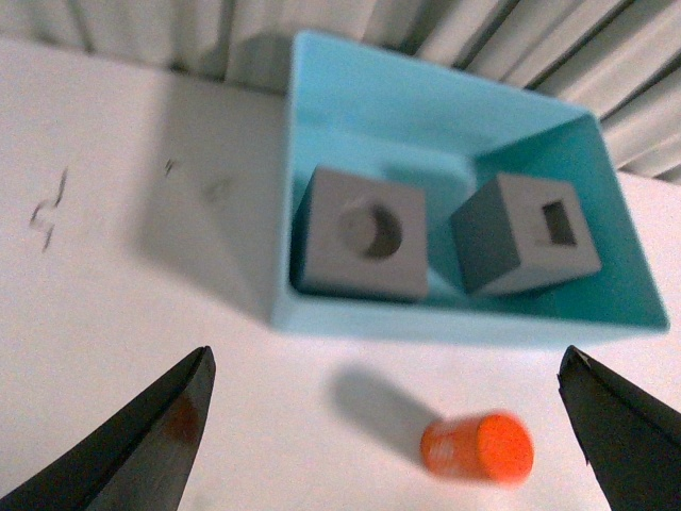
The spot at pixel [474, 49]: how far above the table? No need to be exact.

About 11cm

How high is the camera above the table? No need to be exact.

About 33cm

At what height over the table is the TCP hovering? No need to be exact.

About 24cm

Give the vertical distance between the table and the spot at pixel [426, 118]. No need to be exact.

About 5cm

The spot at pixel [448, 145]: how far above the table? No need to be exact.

About 2cm

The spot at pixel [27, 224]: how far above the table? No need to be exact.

About 0cm

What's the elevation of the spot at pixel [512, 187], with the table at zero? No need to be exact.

About 8cm

